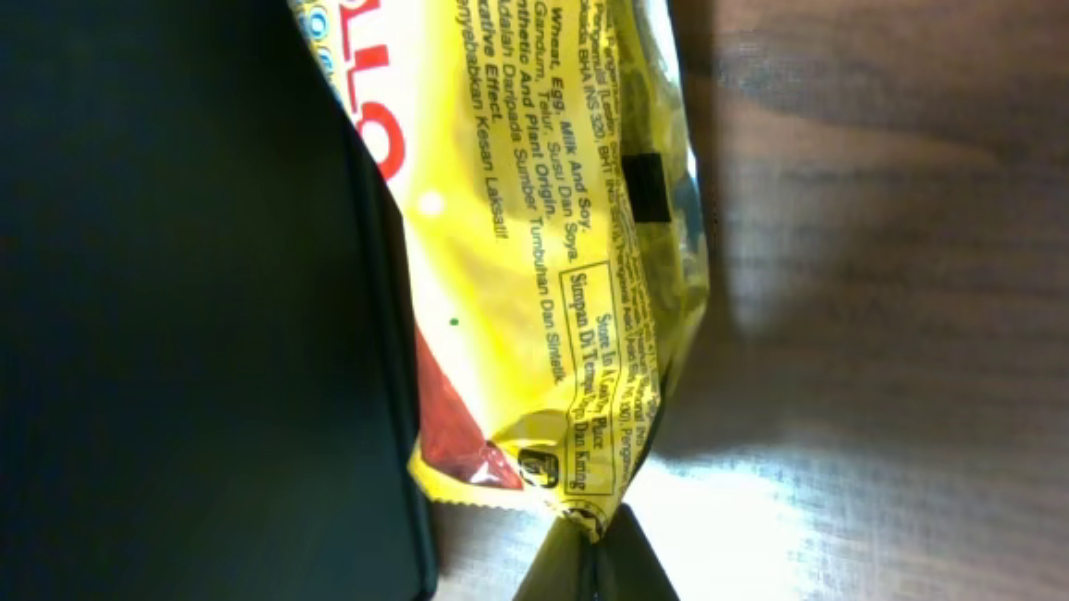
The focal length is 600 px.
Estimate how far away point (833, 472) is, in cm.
9.3
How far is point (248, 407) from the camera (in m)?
0.090
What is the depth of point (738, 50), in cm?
7.7
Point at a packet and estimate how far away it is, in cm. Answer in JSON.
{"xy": [511, 95], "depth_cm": 7.4}
